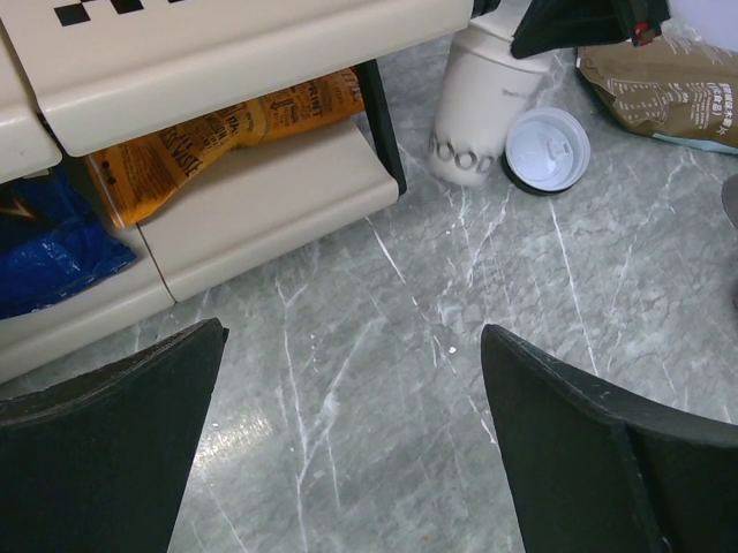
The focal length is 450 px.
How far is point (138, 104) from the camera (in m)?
0.20
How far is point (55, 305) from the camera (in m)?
0.35
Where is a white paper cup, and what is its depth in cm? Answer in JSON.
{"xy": [490, 85], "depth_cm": 37.5}
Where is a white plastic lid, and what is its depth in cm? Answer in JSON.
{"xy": [547, 150], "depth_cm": 49.3}
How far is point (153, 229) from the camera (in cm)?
39.0
